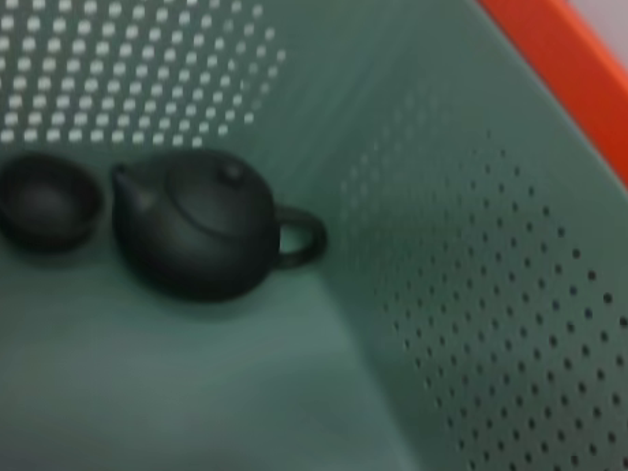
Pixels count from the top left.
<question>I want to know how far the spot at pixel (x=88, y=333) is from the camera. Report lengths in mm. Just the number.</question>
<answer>348</answer>
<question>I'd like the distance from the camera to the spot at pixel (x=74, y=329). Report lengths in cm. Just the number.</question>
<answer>34.6</answer>
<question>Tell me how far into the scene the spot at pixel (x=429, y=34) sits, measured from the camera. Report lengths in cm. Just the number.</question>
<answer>34.6</answer>
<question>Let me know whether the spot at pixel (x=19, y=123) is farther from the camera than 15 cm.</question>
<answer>Yep</answer>
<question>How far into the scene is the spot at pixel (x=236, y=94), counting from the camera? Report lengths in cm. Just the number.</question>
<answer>38.2</answer>
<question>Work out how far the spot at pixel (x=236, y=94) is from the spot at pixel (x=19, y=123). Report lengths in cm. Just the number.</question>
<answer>9.6</answer>
